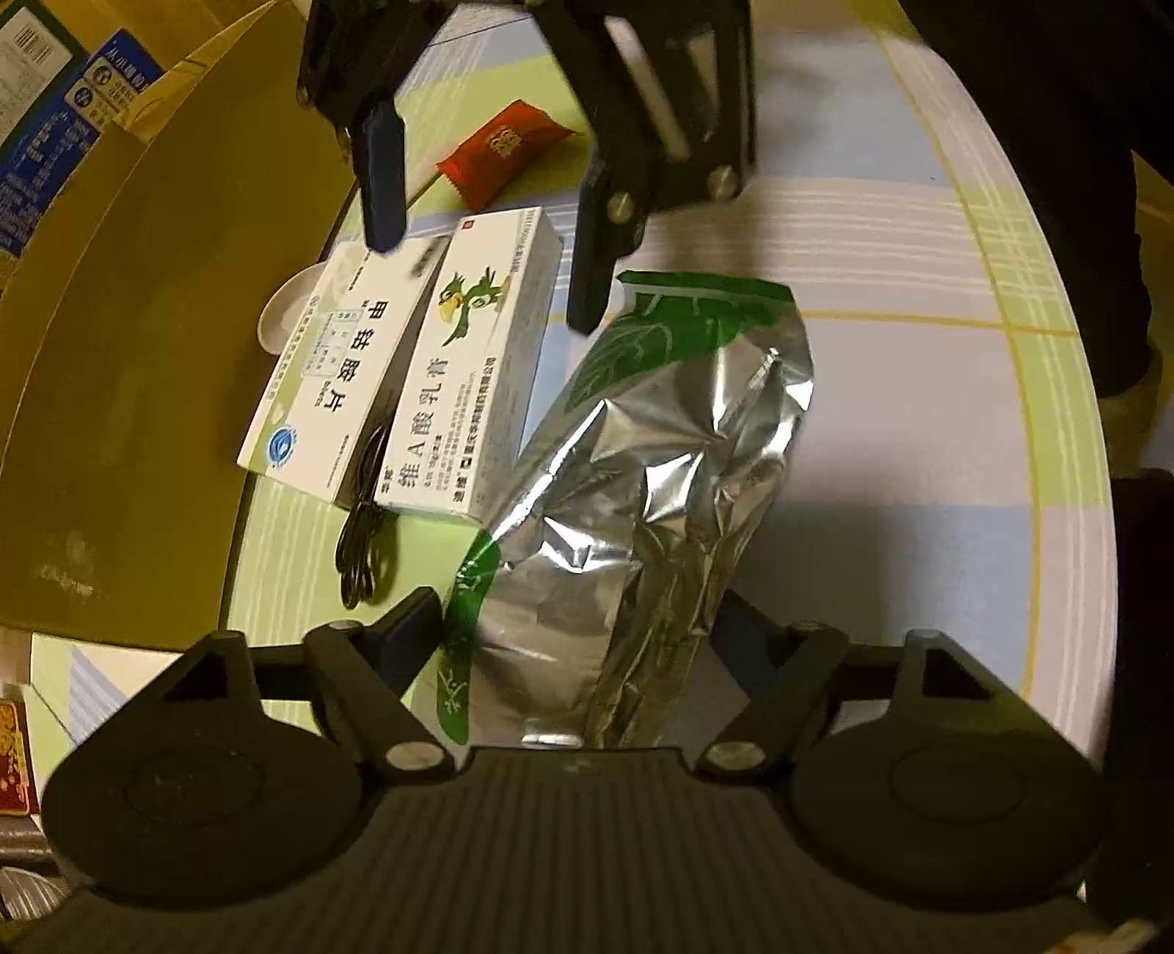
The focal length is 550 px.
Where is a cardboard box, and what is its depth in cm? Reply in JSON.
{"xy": [458, 425], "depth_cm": 18.0}
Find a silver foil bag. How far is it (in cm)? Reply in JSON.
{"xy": [588, 591], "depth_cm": 12.1}
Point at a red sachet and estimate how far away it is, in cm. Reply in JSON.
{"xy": [519, 133], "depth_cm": 23.4}
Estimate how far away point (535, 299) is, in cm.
20.5
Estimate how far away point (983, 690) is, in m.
0.064
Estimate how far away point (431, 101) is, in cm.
30.2
